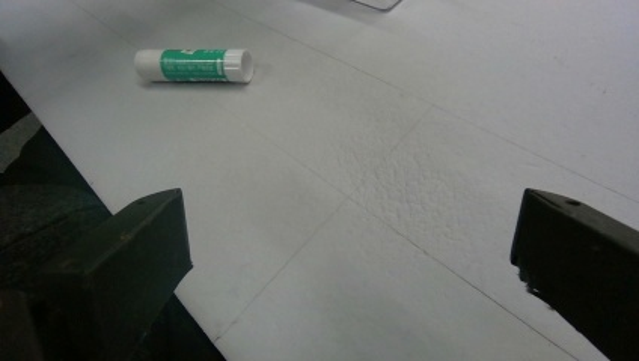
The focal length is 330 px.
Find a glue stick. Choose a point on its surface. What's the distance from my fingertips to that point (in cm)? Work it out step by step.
Where the fingertips would meet: at (344, 199), depth ≈ 11.2 cm
Glue stick: at (190, 63), depth ≈ 25.7 cm
Ahead = object depth − fingertip depth = 25.7 − 11.2 = 14.5 cm
Right of the fingertips ≈ -11.0 cm
Down from the fingertips ≈ -9.8 cm
Distance = √(ahead² + right² + down²) = √(14.5² + (-11.0)² + (-9.8)²) = 20.7 cm
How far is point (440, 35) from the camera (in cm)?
26.4
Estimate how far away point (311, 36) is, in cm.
28.8
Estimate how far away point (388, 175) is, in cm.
20.5
